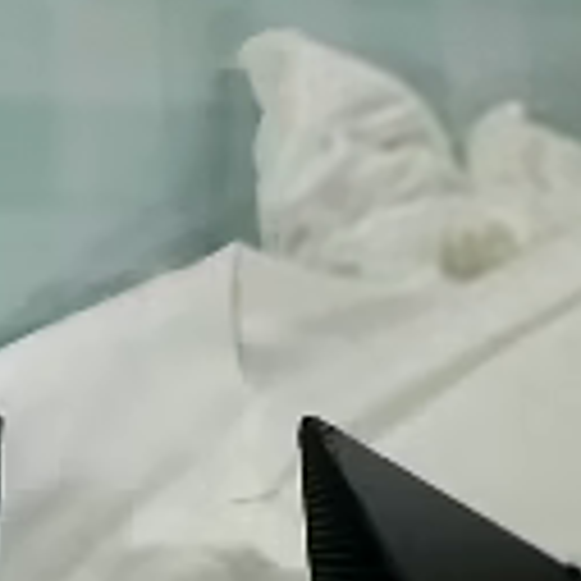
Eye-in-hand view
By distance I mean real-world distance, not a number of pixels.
Question: Next, the distance between the point at <25, 459> and the point at <139, 496>.
Answer: I'd say 3.8 centimeters.

Question: Tell me the distance from the viewpoint to the point at <38, 199>.
Answer: I'd estimate 35.7 centimeters.

Question: Along the viewing direction, how far away is the point at <244, 194>?
Answer: The point at <244, 194> sits about 38.5 centimeters away.

Question: How far off is the point at <377, 162> from the point at <459, 432>?
Answer: ~10.1 centimeters

Question: The point at <112, 217> — depth?
Answer: I'd say 36.6 centimeters.

Question: Could you estimate how far the point at <25, 459> is from the camera?
Answer: It's about 33.7 centimeters away.

Question: In this picture, how far from the camera is the point at <139, 496>?
Answer: Close to 34.8 centimeters.

Question: Along the viewing direction, how far away is the point at <377, 162>?
Answer: The depth is 40.7 centimeters.

